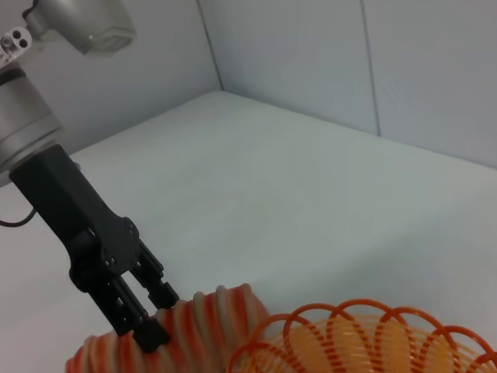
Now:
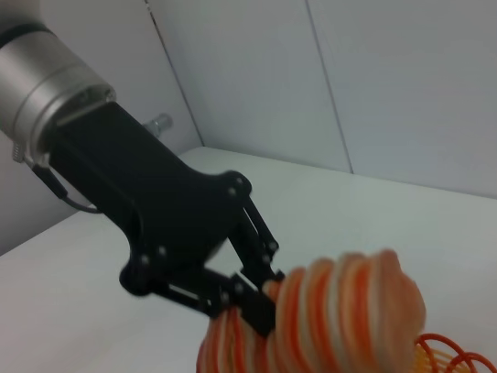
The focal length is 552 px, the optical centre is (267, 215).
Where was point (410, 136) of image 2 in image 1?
[449, 101]
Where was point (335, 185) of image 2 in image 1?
[360, 147]
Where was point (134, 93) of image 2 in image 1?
[154, 29]
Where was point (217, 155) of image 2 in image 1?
[236, 103]
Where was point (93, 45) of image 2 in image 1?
out of view
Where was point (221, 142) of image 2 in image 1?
[241, 89]
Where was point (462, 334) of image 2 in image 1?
[487, 322]
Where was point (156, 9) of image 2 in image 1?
out of view
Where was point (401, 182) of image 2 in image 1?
[431, 151]
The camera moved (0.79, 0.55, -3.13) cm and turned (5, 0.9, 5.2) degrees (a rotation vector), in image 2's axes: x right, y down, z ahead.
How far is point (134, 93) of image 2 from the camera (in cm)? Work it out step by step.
In image 1: (154, 29)
Lens distortion: small
Without the rotation = (154, 29) rotated by (-5, -0.9, -5.2) degrees = (134, 92)
Disparity in y = 92 - 93 = -1 px, too small to triangulate
Estimated depth ~ 94.4 cm
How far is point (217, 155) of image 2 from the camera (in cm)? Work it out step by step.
In image 1: (236, 103)
Lens distortion: small
Without the rotation = (236, 103) rotated by (-5, -0.9, -5.2) degrees = (220, 156)
Disparity in x = 220 - 217 = 3 px, too small to triangulate
Estimated depth ~ 92.7 cm
